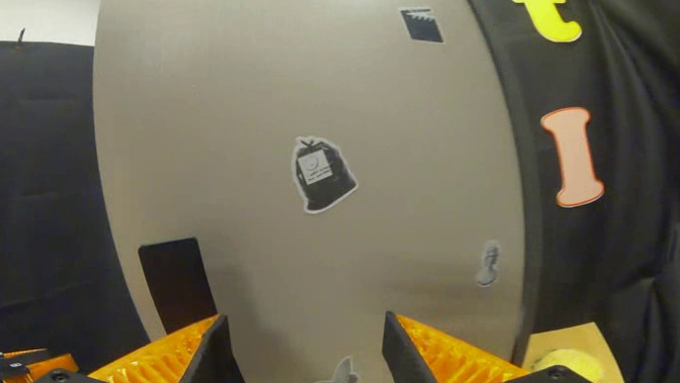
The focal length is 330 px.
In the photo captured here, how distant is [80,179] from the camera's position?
36.74 inches

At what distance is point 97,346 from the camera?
0.886 metres

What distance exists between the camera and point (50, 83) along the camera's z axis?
0.878m

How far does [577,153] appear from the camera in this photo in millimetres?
637

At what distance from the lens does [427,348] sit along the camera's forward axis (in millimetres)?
113

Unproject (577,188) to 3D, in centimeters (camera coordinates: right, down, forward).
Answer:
(61.5, -0.6, 64.7)

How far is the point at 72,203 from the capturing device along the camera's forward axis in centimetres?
91.7

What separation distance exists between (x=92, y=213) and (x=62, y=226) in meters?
0.167

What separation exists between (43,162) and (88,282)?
0.595 metres

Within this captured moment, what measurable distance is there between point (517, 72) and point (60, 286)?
1.742 m

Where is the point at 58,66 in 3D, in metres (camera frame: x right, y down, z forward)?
(-1.243, -0.645, 0.889)

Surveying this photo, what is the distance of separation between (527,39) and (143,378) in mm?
964

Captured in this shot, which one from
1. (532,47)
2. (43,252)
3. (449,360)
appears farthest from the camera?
(43,252)

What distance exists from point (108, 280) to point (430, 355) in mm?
1303

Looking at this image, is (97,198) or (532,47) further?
(97,198)

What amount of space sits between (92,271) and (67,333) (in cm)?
33.4

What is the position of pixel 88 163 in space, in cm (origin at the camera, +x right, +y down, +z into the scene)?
(-97.4, -12.2, 94.6)

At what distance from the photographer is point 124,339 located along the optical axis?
960 millimetres

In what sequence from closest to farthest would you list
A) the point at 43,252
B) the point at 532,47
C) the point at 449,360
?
the point at 449,360, the point at 532,47, the point at 43,252

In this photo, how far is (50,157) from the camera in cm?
88.4

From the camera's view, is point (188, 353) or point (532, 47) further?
point (532, 47)

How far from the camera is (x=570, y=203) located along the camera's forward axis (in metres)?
0.658

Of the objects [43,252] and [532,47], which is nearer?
[532,47]
